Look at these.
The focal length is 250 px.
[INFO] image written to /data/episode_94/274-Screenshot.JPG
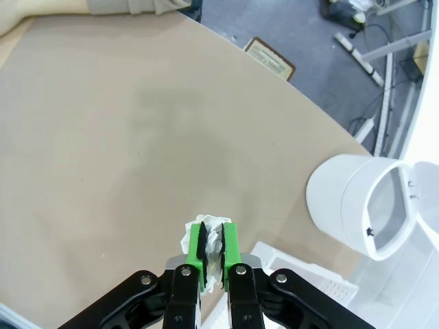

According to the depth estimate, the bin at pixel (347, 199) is 290 mm from the camera.
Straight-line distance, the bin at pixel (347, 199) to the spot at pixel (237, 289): 254 mm.
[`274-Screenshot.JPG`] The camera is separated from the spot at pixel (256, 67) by 347 mm.
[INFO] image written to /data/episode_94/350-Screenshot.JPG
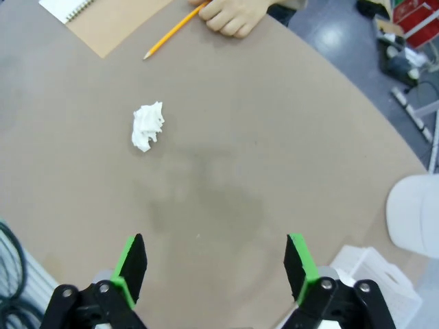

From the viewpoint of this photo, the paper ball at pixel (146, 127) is 331 mm away.
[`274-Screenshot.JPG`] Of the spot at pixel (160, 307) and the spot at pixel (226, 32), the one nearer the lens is the spot at pixel (160, 307).
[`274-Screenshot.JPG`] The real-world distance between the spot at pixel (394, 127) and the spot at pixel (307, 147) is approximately 1680 mm.
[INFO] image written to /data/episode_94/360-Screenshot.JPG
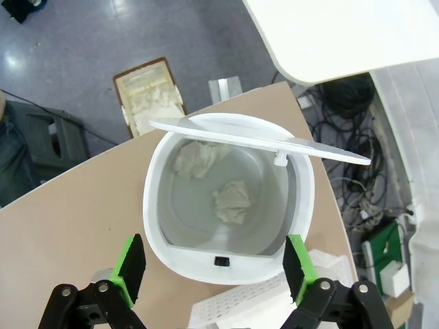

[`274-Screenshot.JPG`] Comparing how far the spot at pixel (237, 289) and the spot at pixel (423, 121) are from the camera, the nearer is the spot at pixel (237, 289).
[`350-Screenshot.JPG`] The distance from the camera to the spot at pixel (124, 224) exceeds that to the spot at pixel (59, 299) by 269 mm.
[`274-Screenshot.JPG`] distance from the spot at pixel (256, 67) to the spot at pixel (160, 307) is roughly 341 mm
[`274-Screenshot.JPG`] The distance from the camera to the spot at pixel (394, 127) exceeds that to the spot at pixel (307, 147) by 1163 mm.
